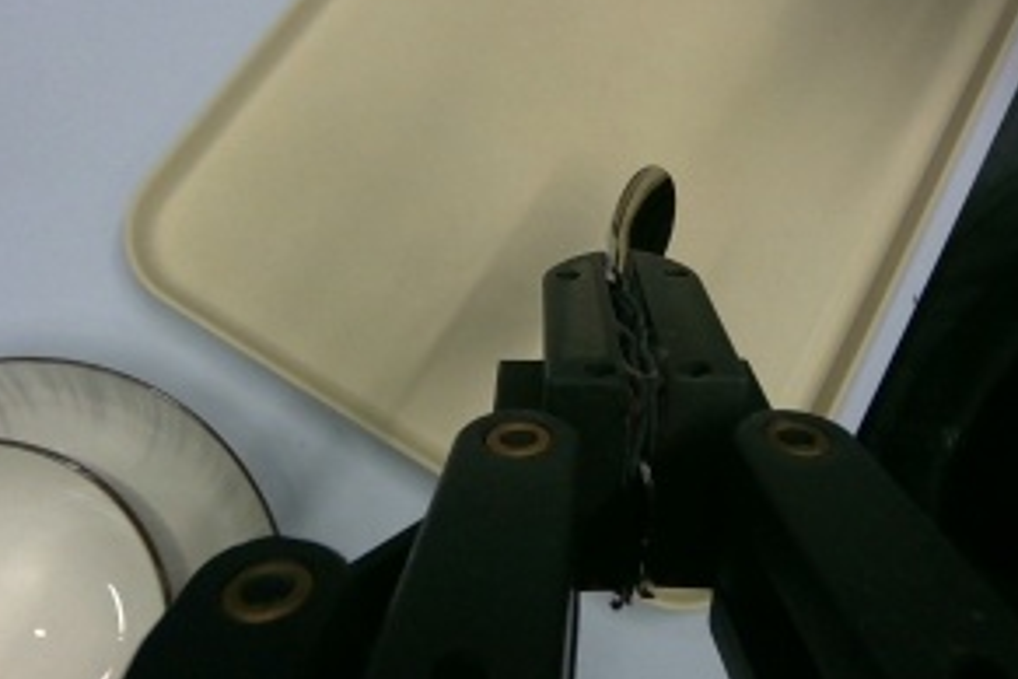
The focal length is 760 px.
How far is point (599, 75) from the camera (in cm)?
32.6
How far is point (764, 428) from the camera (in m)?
0.08
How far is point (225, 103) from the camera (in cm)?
30.0
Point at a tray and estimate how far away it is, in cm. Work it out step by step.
Location: (554, 29)
Edge pixels: (159, 171), (946, 171)
Size in pixels = 946 - 159 = 787 px
Real size ≈ 32.2 cm
Depth = focal length * real size / size in pixels = 760 * 32.2 / 787 = 31.1 cm
